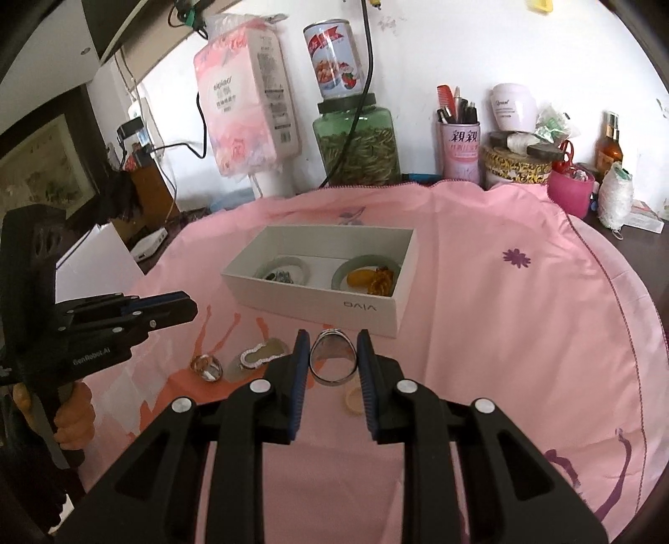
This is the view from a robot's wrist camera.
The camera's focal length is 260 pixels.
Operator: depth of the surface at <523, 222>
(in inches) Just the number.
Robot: 10.2
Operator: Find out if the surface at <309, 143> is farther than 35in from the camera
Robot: Nope
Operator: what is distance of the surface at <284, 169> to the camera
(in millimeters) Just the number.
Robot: 412
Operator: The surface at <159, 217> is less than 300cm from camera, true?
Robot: Yep
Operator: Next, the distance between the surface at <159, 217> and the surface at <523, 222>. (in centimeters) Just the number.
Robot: 261.5
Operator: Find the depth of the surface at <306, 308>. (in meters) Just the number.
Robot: 0.225
